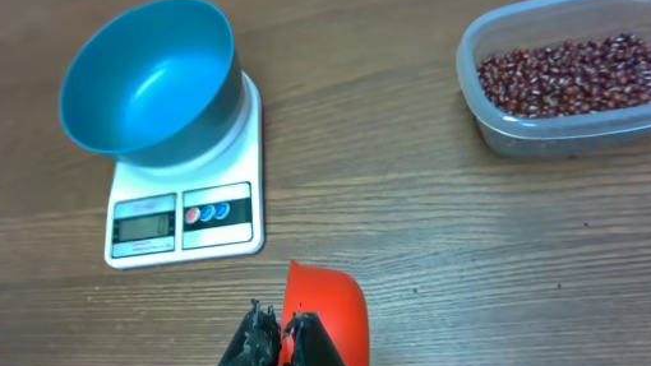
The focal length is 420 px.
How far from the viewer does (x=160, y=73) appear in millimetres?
416

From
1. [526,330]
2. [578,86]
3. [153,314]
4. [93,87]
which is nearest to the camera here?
[526,330]

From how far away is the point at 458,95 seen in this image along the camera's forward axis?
1.293 ft

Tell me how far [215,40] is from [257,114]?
8.0 cm

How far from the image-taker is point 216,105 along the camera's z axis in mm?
323

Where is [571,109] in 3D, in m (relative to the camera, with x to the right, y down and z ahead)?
(0.174, -0.053, 0.308)

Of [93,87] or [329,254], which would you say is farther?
[93,87]

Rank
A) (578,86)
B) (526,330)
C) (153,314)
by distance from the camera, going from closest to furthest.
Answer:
(526,330) < (578,86) < (153,314)

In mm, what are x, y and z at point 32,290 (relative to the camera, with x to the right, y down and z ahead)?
(-291, 106, 387)

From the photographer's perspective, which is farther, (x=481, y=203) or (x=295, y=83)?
(x=295, y=83)

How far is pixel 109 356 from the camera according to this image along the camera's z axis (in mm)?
344

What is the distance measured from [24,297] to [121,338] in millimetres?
127

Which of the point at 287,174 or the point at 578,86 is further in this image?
the point at 287,174

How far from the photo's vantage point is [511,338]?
298 millimetres

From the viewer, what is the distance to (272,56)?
46.3 centimetres

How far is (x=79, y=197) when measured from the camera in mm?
426

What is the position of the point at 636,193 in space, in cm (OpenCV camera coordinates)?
(23.1, 0.8, 32.7)

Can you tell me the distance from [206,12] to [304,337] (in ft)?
1.181

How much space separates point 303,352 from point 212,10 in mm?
355

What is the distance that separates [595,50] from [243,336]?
378mm

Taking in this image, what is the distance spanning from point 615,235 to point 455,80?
182 millimetres

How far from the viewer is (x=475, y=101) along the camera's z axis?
0.305 m

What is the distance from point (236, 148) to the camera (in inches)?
15.13
